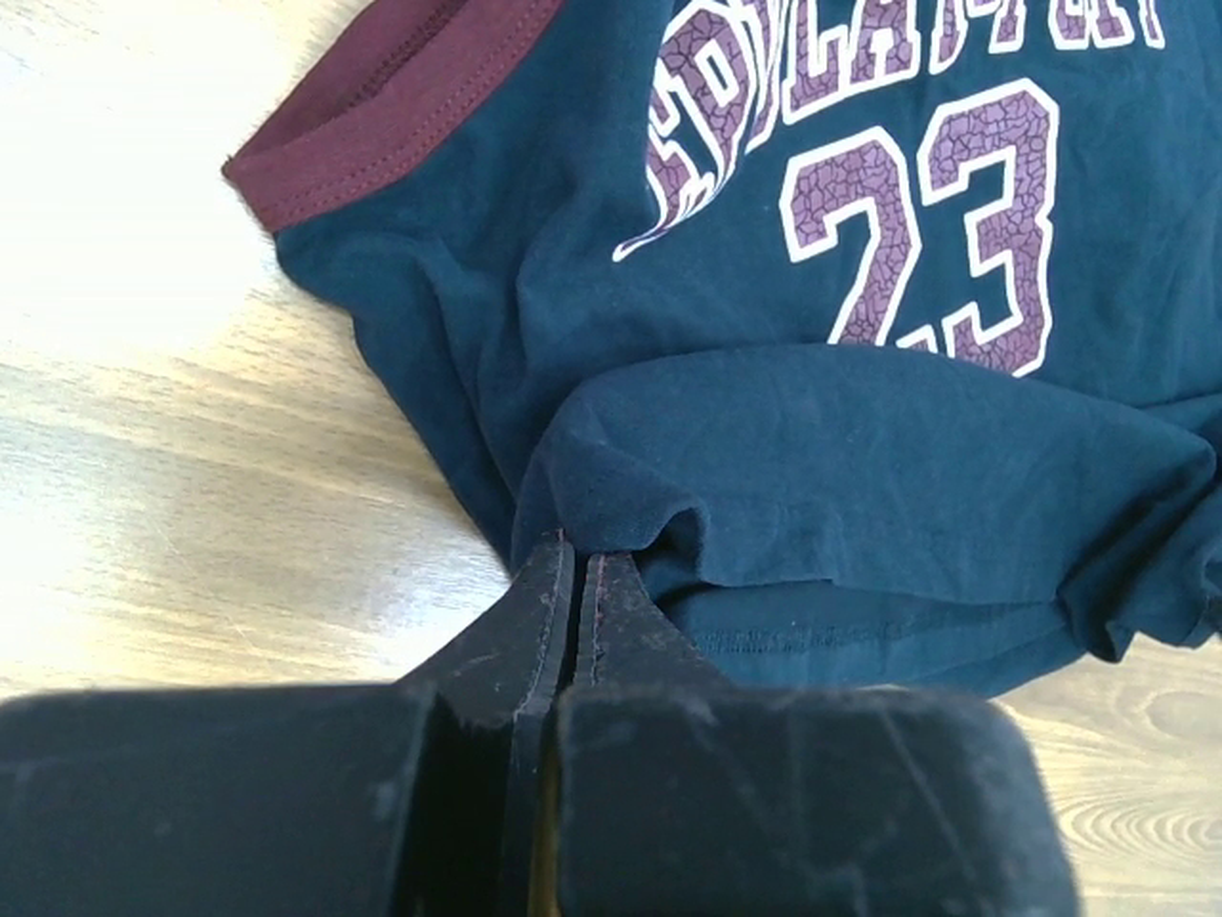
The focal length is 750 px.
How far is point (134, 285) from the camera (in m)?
0.17
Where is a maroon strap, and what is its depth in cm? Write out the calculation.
Location: (413, 65)
Edge pixels: (338, 38), (442, 142)
Size in pixels = √((442 − 338)² + (142 − 38)²) = 147 px
Real size ≈ 3.4 cm
Depth = focal length × real size ÷ size in pixels = 750 × 3.4 ÷ 147 = 17.3 cm
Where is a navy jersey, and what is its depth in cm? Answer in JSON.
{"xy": [808, 304], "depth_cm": 24.8}
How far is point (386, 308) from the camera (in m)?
0.19
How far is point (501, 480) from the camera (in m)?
0.21
